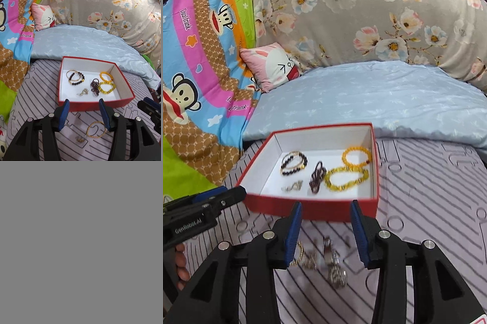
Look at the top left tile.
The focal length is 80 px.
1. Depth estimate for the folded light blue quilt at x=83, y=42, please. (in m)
Around 0.479 metres
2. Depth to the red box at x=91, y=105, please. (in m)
Around 0.172 metres
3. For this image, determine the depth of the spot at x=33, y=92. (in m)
Around 0.209 metres
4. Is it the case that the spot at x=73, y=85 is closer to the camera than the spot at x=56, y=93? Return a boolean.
False
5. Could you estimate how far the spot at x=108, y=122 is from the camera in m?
Around 0.069 metres
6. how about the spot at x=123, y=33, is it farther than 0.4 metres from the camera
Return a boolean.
True
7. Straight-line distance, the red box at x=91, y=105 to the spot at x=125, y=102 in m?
Around 0.120 metres
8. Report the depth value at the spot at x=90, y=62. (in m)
Around 0.299 metres
